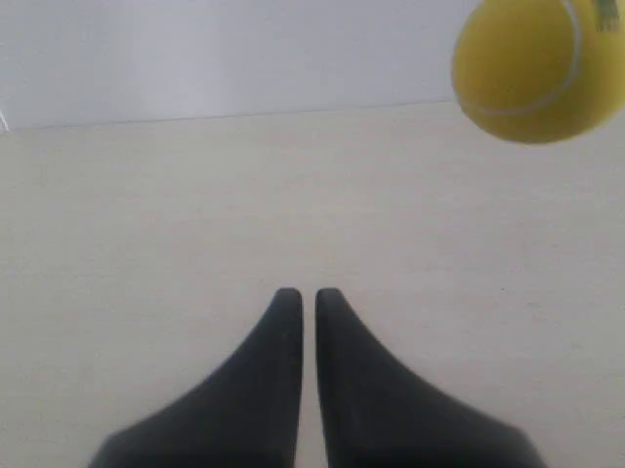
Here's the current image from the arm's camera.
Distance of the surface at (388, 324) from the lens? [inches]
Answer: 13.2 in
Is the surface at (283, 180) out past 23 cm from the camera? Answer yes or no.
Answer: Yes
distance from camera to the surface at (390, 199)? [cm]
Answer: 44.9 cm
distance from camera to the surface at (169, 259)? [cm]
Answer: 40.0 cm
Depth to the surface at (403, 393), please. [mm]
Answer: 67 mm
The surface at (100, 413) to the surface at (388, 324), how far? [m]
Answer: 0.191 m
